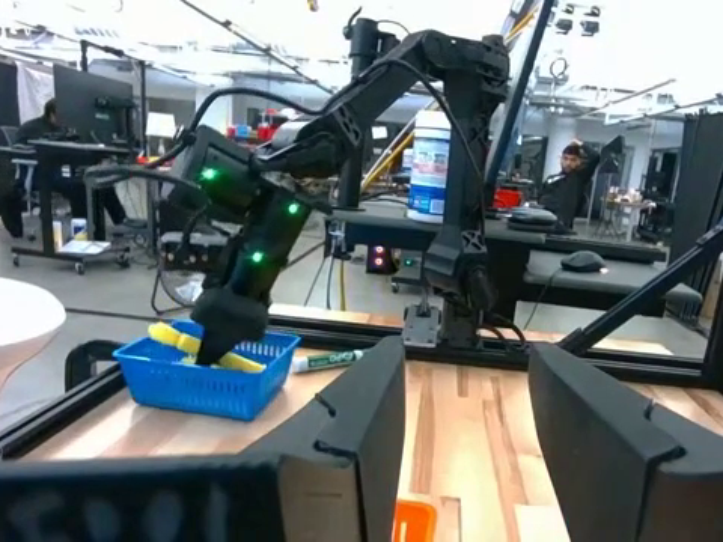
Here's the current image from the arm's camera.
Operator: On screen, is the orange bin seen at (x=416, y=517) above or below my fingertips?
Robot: Below.
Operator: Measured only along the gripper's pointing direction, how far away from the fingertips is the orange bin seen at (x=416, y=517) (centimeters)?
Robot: About 13.1 centimeters.
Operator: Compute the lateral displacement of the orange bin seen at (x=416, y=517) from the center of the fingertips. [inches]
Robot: 0.7 inches to the left.
